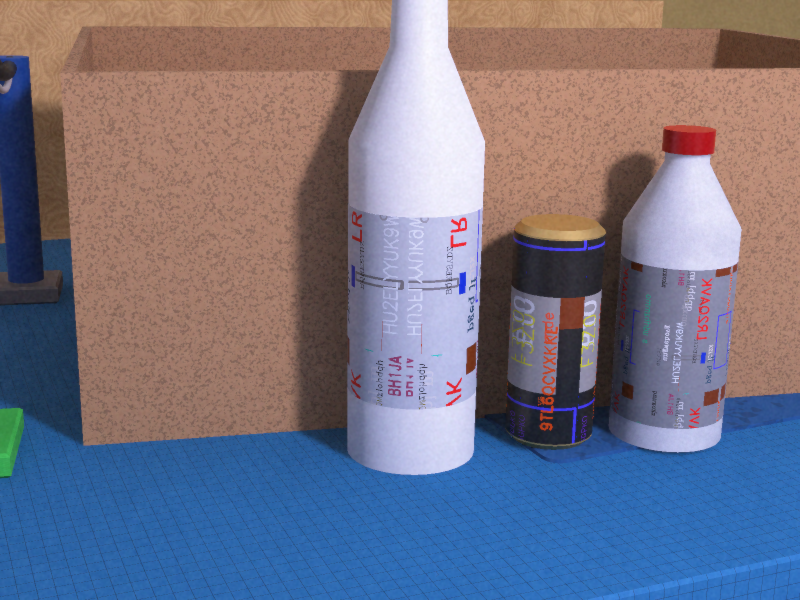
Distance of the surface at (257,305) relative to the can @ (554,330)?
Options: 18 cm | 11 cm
18 cm
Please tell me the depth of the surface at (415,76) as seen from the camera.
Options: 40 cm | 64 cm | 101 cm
64 cm
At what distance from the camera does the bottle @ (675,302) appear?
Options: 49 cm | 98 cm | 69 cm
69 cm
